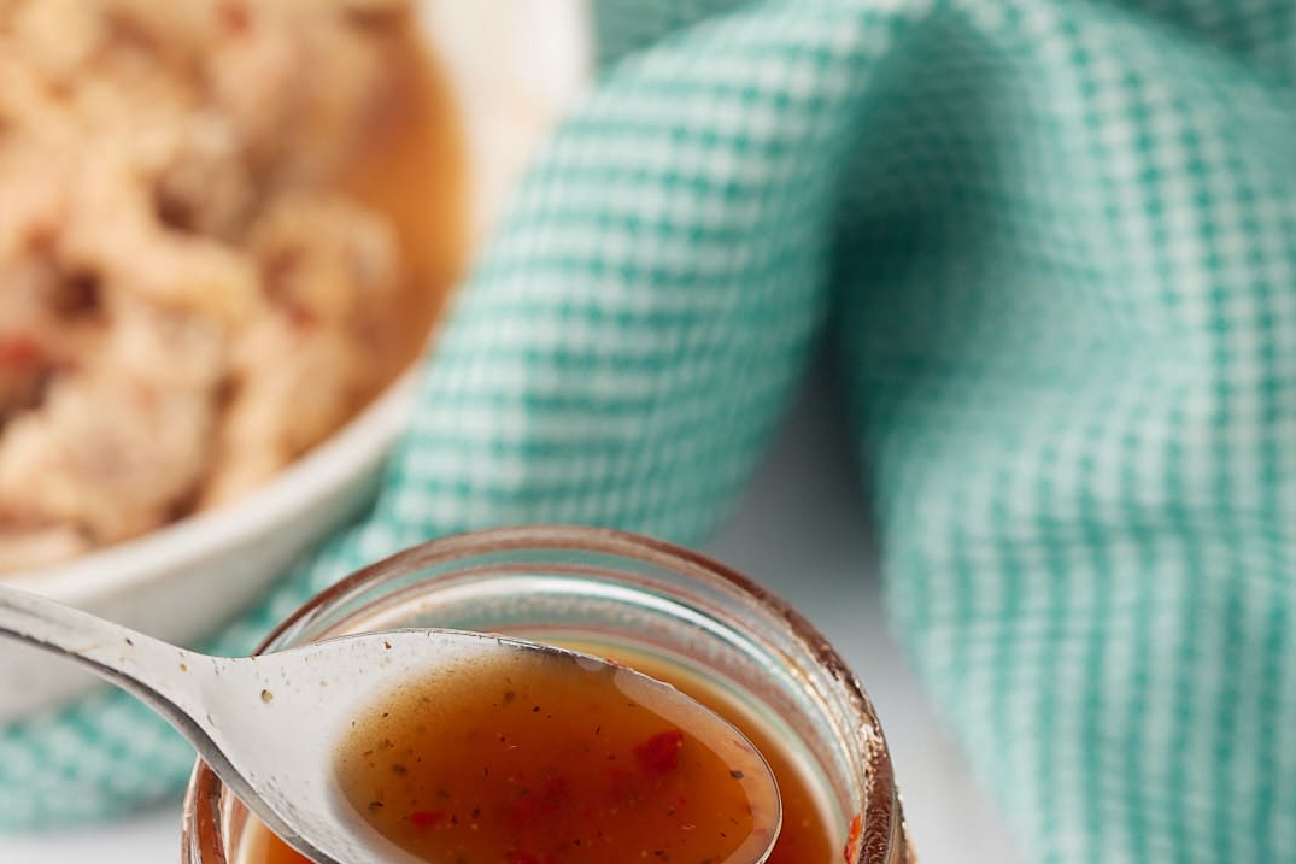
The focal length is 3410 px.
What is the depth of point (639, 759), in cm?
34.8
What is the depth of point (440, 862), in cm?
33.8
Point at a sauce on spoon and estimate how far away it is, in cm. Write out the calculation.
Pixel: (561, 785)
Endpoints: (340, 750), (776, 821)
Apparent size = sqrt((776 - 340)^2 + (821 - 750)^2) = 442 px
Actual size: about 4.5 cm
Distance = focal length * actual size / apparent size = 3410 * 4.5 / 442 = 34.7 cm
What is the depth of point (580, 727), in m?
0.349
